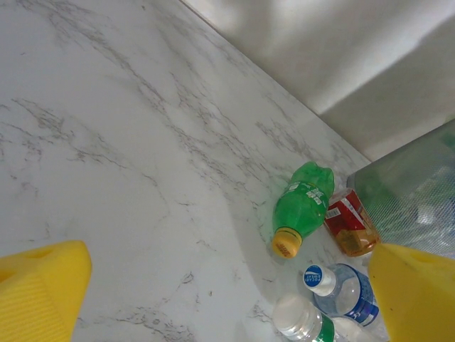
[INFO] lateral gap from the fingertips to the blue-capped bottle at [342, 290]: Right by 0.128 m.
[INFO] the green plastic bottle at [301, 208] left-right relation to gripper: Right.
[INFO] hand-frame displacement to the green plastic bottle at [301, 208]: Right by 0.084 m, down by 0.130 m and forward by 0.199 m.
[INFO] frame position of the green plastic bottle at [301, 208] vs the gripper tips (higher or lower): Higher.
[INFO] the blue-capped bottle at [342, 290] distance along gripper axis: 0.139 m.
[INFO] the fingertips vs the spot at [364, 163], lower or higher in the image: Lower.
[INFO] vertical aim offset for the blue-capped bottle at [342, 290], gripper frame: Down by 0.200 m.
